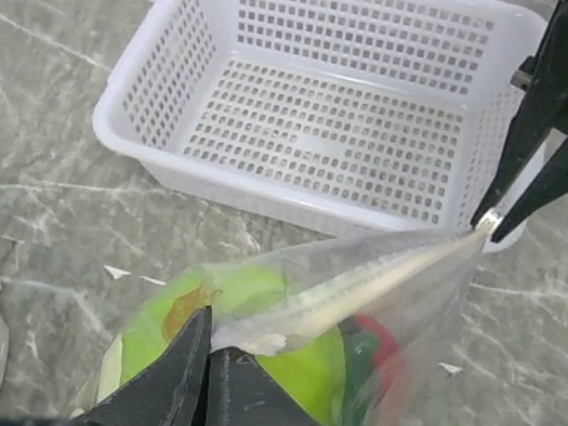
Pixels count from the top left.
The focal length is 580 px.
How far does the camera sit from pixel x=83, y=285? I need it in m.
around 0.503m
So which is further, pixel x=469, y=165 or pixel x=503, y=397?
pixel x=469, y=165
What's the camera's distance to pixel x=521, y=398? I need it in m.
around 0.467m
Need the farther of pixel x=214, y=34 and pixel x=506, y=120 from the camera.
pixel x=214, y=34
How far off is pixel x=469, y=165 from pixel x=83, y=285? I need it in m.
around 0.375m
